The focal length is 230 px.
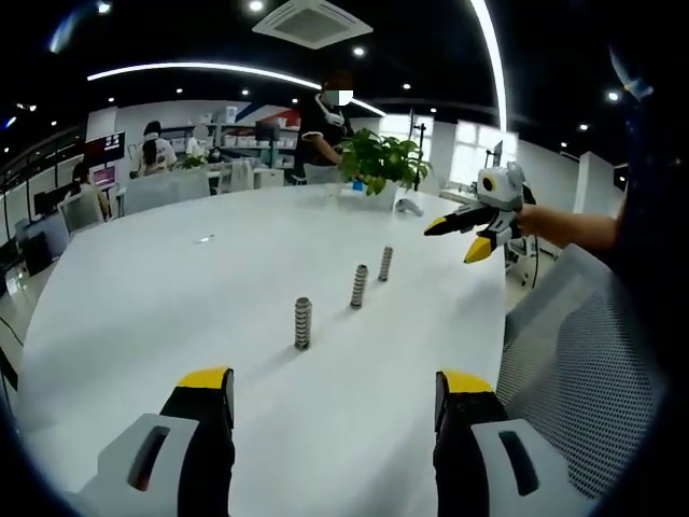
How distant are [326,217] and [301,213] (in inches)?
3.31

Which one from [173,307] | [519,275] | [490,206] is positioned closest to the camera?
[173,307]

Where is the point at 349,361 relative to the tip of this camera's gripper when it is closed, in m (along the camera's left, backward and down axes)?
(-0.005, -0.096, 0.035)

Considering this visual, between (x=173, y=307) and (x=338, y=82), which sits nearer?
(x=173, y=307)

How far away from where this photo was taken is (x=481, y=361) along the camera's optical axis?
0.213m

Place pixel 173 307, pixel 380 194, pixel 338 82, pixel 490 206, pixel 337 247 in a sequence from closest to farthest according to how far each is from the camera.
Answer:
pixel 173 307 < pixel 490 206 < pixel 337 247 < pixel 380 194 < pixel 338 82

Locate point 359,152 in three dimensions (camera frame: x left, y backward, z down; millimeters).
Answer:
(-70, -774, -427)

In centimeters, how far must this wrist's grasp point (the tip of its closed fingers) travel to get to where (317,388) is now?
8.3

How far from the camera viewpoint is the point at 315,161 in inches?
55.01

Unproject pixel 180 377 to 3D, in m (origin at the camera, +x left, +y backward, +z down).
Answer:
(0.149, -0.155, 0.103)

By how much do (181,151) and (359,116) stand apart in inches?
177.58

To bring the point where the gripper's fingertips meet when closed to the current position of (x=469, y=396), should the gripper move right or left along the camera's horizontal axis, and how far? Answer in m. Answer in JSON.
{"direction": "right", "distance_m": 0.051}

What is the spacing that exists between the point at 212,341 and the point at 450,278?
40.0 centimetres

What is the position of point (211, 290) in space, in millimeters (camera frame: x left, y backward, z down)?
(184, -287, 33)

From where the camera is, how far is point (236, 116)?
12.809ft

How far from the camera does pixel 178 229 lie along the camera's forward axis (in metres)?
0.502

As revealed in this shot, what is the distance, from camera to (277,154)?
12.245ft

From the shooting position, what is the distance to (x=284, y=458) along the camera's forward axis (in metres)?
0.115

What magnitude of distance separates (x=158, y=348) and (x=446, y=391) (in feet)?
0.858

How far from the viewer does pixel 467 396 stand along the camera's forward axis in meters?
0.074

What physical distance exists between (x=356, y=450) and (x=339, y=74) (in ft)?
5.137

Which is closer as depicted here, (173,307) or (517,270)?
(173,307)

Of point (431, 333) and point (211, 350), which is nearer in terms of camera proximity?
point (211, 350)

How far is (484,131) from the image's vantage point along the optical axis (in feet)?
11.541

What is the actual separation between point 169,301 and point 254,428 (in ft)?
0.719

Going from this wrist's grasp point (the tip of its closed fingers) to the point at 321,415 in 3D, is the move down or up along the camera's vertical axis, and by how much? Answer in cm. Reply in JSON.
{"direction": "down", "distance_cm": 6.1}

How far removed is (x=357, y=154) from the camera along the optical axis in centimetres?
78.1
